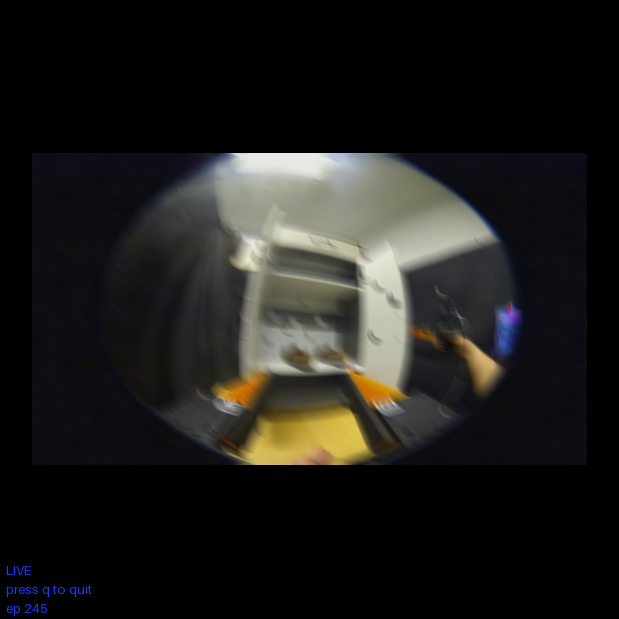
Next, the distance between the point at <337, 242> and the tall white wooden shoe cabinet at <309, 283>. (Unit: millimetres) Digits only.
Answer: 325
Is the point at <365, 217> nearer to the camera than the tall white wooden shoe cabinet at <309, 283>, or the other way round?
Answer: tall white wooden shoe cabinet at <309, 283>
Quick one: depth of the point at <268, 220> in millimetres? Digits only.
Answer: 1551
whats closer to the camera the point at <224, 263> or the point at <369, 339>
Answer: point at <369, 339>
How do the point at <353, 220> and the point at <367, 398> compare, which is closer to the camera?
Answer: point at <367, 398>
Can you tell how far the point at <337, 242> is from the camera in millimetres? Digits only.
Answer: 678
